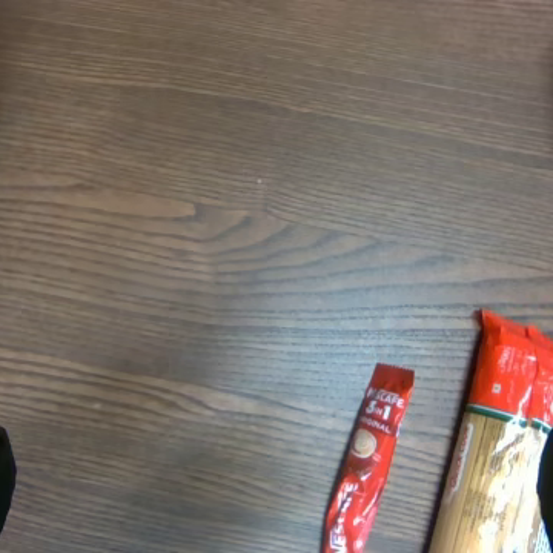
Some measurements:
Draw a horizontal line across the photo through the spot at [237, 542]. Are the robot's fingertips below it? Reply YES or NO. NO
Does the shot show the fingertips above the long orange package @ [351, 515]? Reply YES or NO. YES
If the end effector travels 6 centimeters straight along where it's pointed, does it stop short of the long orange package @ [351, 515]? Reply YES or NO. YES
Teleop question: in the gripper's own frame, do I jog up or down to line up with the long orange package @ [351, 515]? down
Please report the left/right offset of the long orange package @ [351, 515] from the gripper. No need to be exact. 0.05 meters to the right
